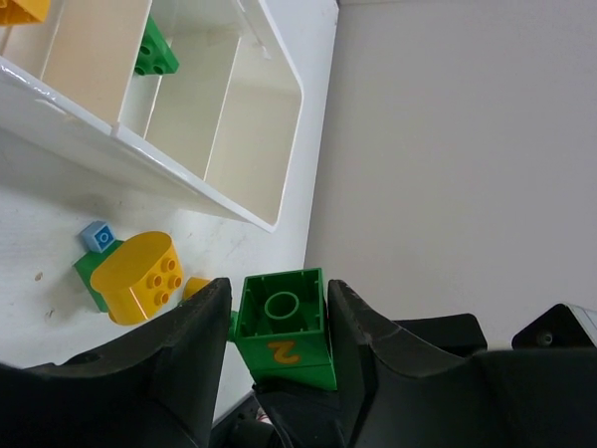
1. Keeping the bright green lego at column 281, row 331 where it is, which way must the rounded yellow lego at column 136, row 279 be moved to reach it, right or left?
Right
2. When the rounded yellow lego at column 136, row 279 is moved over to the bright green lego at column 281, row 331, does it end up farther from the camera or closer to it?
Closer
